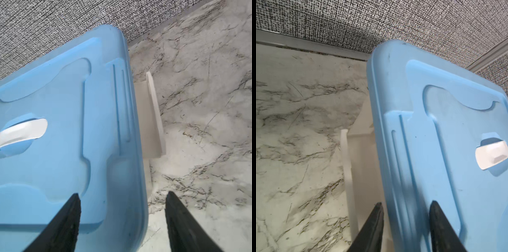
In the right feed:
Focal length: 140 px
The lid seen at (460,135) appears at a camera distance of 14.6 centimetres.
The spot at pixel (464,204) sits 11.9 centimetres from the camera.
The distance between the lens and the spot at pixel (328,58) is 30.3 centimetres.
